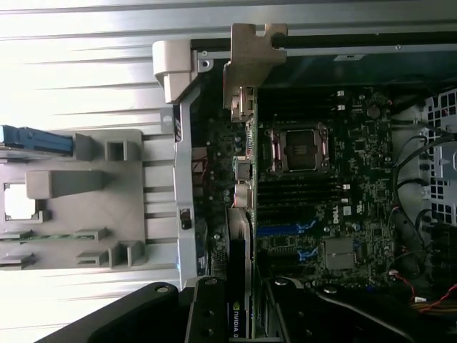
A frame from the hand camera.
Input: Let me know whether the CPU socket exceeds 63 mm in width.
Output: yes
